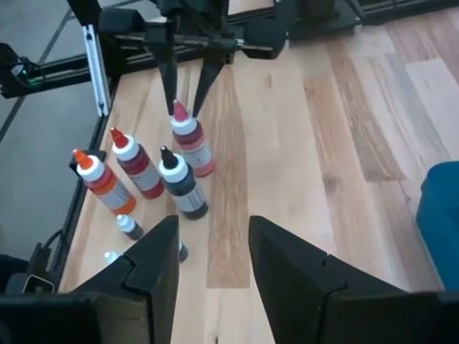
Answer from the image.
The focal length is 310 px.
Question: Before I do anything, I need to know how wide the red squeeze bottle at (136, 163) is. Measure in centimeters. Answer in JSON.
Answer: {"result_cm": 3.2}

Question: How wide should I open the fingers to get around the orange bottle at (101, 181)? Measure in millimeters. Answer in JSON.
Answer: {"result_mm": 33}

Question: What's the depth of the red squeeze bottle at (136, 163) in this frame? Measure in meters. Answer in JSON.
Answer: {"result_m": 0.358}

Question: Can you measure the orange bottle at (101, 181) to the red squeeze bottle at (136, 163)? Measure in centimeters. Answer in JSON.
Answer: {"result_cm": 4.4}

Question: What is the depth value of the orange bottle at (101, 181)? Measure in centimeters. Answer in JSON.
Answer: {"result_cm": 35.4}

